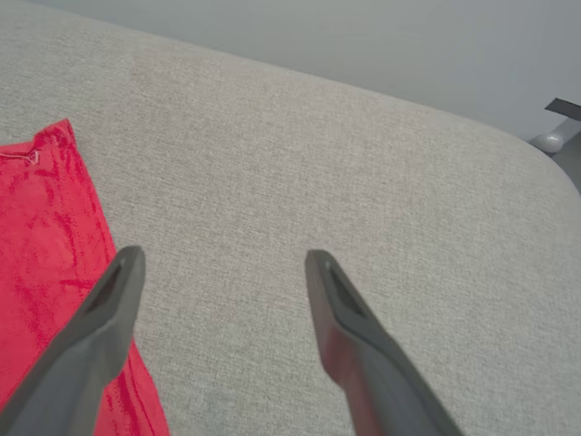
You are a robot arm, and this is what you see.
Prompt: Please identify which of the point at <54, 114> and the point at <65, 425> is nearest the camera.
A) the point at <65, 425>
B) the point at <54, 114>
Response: A) the point at <65, 425>

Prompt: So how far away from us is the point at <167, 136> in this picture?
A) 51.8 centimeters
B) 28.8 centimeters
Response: B) 28.8 centimeters

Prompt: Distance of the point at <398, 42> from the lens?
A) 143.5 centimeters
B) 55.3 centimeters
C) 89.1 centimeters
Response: B) 55.3 centimeters

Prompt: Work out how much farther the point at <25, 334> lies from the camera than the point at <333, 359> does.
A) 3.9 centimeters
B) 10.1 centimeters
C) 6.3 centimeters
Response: B) 10.1 centimeters

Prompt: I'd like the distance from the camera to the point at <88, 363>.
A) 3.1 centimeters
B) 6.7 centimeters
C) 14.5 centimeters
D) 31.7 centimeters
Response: B) 6.7 centimeters

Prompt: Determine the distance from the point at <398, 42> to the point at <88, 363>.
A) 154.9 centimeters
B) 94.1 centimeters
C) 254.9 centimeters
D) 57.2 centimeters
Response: D) 57.2 centimeters

